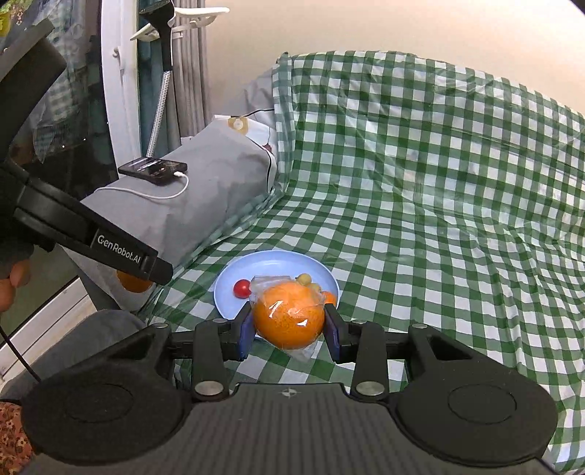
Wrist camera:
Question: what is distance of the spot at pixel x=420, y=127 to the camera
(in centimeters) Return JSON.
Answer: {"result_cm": 62.1}

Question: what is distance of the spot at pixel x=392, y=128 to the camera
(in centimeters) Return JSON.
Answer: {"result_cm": 65.4}

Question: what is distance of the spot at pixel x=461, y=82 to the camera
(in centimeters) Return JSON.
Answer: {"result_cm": 52.9}

